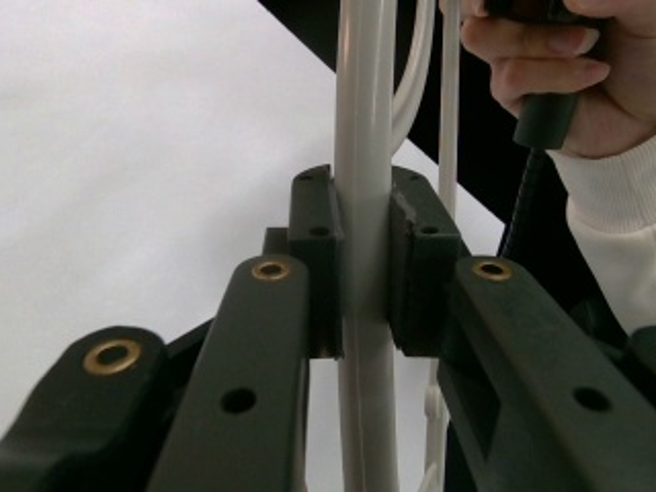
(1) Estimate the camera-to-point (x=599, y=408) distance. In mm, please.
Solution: roughly 53 millimetres
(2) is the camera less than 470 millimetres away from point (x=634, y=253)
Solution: yep
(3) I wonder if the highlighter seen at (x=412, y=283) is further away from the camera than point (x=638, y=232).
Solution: can't see any highlighter
